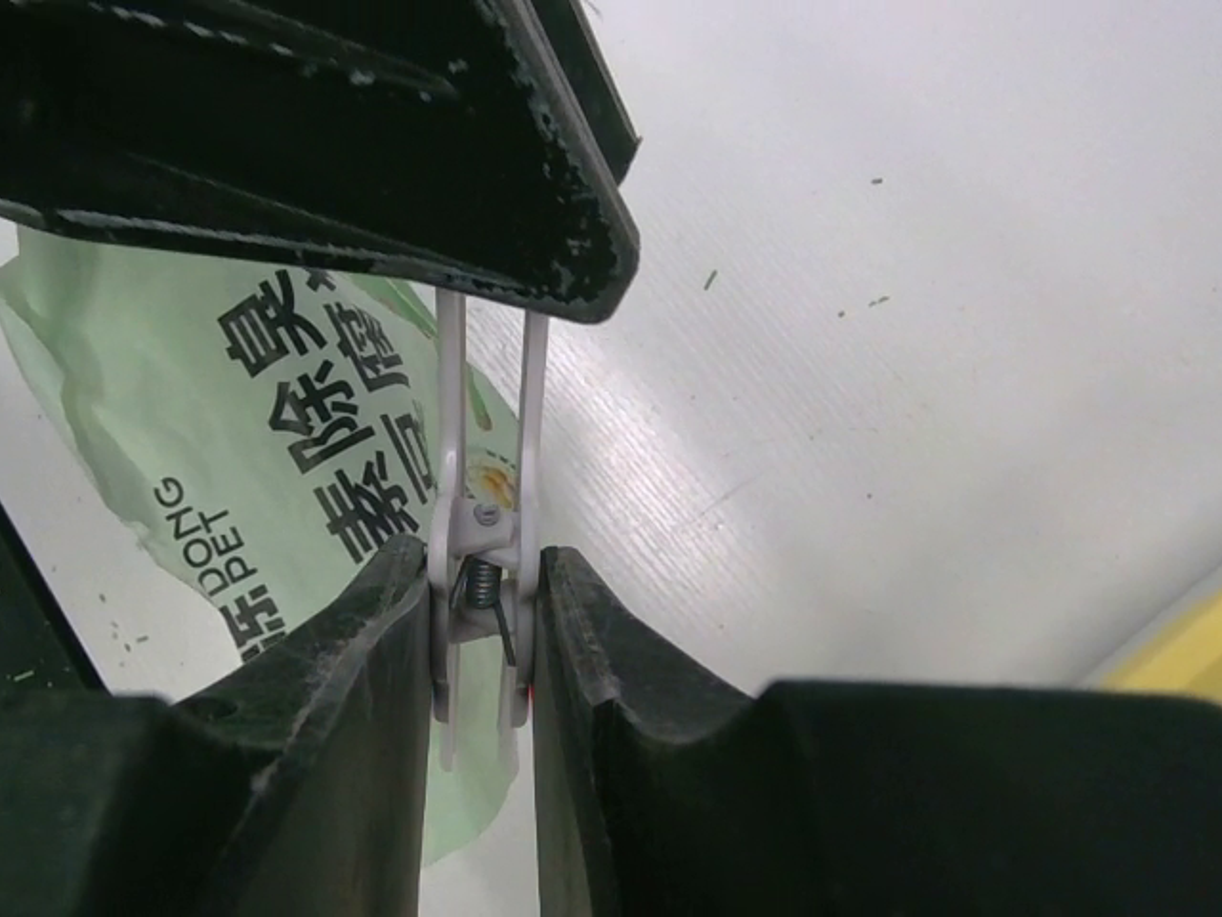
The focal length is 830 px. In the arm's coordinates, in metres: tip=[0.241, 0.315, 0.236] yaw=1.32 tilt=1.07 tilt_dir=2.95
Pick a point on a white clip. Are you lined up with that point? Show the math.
White clip: pixel (484, 533)
Where the gripper would land if lowered straight down: (484, 555)
Offset right in the image ≈ 0.003 m
Offset up in the image ≈ 0.002 m
Image right, in the arm's axes = (cos(yaw), sin(yaw)) = (cos(1.32), sin(1.32)) = (0.248, 0.969)
Image up, in the arm's axes = (-sin(yaw), cos(yaw)) = (-0.969, 0.248)
Move = offset right × image right + offset up × image up = 0.003 × (0.248, 0.969) + 0.002 × (-0.969, 0.248) = (-0.001, 0.003) m
New position = tip + move = (0.241, 0.315) + (-0.001, 0.003) = (0.240, 0.318) m
Length of the move = √((-0.001)² + 0.003²) = 0.003 m
Lined up (within 0.02 m)? 0.003 < 0.02, so yes
